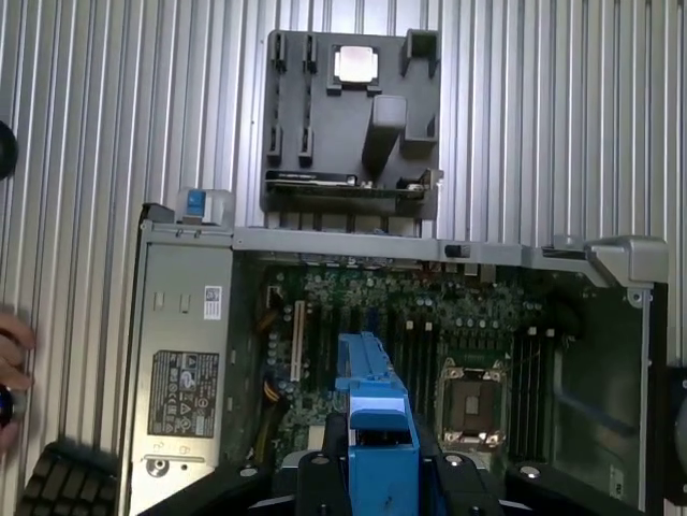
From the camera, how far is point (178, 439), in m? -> I'd say 0.320 meters.
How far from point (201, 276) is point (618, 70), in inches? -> Straight line: 21.5 inches.
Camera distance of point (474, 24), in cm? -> Point (474, 24) sits about 51.1 centimeters away.
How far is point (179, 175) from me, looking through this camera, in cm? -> 49.0 centimeters, roughly.
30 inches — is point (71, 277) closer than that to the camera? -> yes
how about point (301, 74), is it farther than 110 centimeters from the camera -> no
